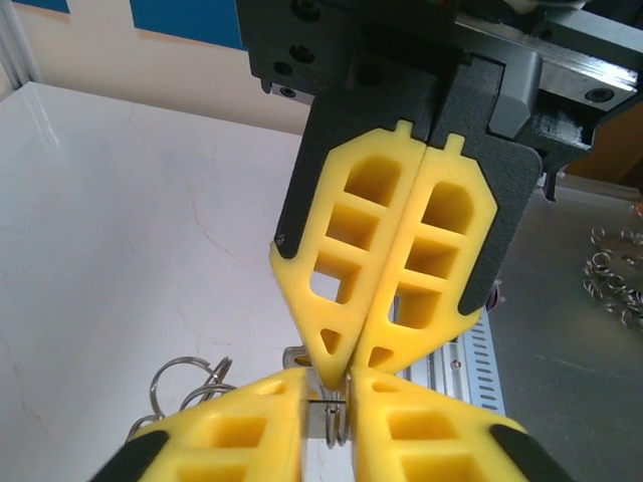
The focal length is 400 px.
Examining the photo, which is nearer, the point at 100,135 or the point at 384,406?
the point at 384,406

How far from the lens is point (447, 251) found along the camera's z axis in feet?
0.296

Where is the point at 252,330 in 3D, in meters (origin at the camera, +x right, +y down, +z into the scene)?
(-0.083, 0.108, 0.470)

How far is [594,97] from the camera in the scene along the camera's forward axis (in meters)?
0.099

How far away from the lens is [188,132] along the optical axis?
27.85 inches

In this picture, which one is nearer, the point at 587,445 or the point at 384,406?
the point at 384,406

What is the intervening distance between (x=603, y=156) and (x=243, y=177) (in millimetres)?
724

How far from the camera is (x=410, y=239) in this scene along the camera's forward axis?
8.7 centimetres

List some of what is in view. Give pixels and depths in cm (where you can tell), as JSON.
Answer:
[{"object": "white table", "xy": [122, 231], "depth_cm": 53.8}, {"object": "keyring", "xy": [186, 377]}]

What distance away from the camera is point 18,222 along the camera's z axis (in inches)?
20.58

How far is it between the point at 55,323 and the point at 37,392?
0.077 metres

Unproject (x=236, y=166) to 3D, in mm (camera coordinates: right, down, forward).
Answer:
(-144, -125, 664)

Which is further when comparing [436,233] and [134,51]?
[134,51]

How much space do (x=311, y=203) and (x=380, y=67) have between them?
0.108 ft

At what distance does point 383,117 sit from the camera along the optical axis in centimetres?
8.3

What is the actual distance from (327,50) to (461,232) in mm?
54

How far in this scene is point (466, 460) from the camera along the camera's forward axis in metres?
0.058

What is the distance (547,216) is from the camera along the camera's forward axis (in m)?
0.698
